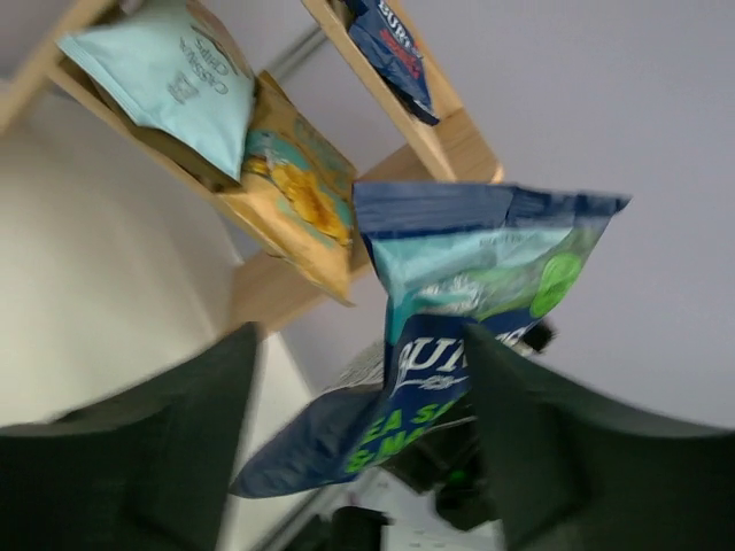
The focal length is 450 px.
how much to nudge the hand left or right for the pale-blue bag at pixel (167, 62)
Report lengths in centimeters. Positive means right. -18.8
Relative to the hand, does the blue bag at pixel (465, 253) fall on the left or right? right
How far ahead, along the approach direction, is the pale-blue bag at pixel (167, 62) from the gripper fingers, in centimeters? 33.7
